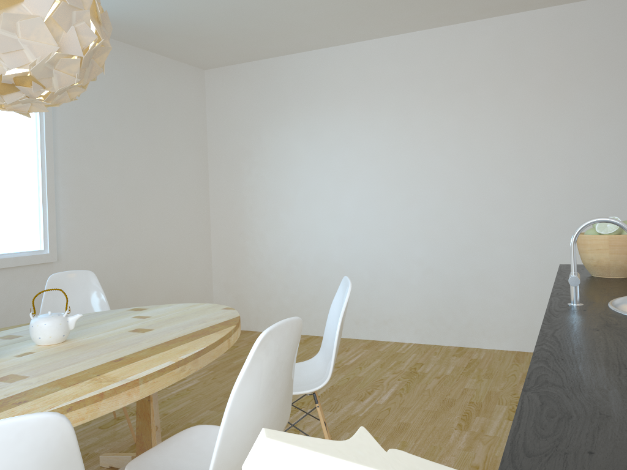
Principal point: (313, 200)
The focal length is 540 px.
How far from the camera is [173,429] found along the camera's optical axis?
3042mm

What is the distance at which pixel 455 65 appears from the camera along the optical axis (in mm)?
4541

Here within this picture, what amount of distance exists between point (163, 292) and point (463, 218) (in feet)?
9.07

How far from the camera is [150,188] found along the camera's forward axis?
16.1 feet

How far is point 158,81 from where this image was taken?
5040 millimetres

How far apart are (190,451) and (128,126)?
3.51 m

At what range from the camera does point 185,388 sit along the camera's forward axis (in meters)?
3.74

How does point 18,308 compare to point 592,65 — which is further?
point 592,65

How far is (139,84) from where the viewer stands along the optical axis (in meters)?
4.82

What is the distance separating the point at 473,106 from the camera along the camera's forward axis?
4.48 m

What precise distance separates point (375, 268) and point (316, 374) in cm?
248

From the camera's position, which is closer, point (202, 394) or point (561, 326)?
point (561, 326)

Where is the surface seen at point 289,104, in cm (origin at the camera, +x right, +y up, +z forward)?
(-23, 93, 524)

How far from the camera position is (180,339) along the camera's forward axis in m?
2.09

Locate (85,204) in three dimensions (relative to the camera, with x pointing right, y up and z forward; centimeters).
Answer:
(-179, -3, 424)

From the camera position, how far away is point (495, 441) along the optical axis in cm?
273

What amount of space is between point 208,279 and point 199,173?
1.09 meters

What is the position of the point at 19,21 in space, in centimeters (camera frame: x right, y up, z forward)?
(-89, 54, 164)

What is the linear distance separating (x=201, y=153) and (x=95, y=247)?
1641 mm

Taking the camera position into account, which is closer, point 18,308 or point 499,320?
point 18,308

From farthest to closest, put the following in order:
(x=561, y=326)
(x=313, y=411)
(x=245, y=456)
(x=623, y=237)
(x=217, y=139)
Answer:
(x=217, y=139)
(x=313, y=411)
(x=623, y=237)
(x=245, y=456)
(x=561, y=326)

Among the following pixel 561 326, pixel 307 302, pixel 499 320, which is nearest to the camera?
pixel 561 326

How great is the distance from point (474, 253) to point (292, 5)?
2.44m
